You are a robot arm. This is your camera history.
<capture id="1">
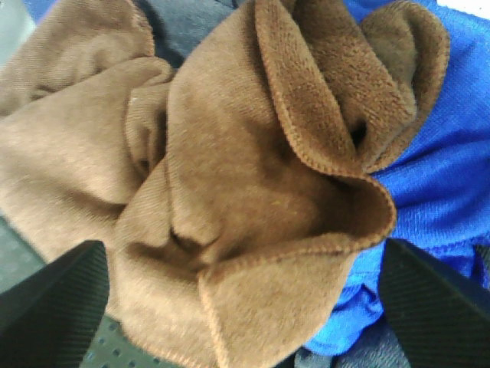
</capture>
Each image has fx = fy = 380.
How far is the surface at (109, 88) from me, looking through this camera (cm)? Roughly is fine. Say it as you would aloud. twenty-two centimetres
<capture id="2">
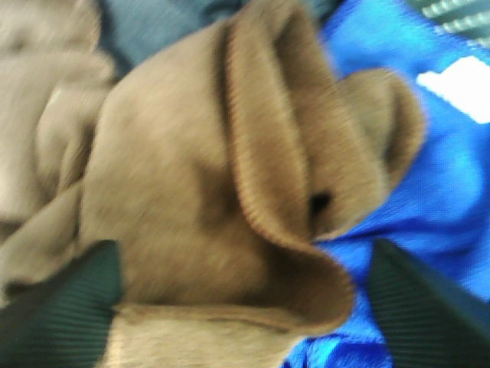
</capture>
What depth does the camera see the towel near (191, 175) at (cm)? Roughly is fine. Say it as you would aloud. thirteen centimetres
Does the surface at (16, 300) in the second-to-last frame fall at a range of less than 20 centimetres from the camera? yes
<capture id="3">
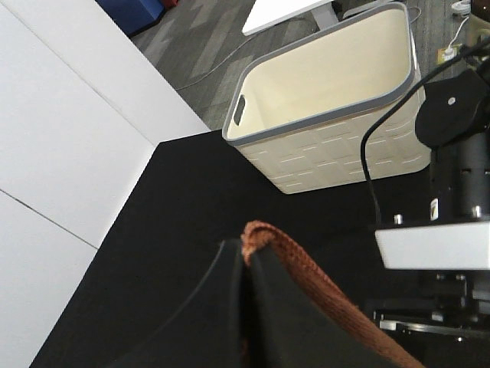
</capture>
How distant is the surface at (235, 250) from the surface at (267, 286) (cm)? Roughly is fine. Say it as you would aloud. two centimetres
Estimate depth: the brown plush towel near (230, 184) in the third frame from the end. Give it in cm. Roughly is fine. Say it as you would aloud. seventeen centimetres
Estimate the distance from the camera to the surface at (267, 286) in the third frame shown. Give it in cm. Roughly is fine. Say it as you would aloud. nine centimetres
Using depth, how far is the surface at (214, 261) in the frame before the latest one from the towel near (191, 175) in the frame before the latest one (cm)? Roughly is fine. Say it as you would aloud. three centimetres
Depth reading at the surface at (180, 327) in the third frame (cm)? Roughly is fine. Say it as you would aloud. seven centimetres
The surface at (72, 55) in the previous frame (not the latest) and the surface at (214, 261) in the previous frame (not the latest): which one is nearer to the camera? the surface at (214, 261) in the previous frame (not the latest)
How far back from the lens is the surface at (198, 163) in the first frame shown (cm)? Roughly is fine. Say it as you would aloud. sixteen centimetres
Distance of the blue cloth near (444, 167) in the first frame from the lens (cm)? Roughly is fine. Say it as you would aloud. sixteen centimetres
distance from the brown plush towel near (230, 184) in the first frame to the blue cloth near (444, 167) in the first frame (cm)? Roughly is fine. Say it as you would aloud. nine centimetres
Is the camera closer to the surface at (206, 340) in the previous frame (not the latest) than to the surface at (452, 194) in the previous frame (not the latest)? yes
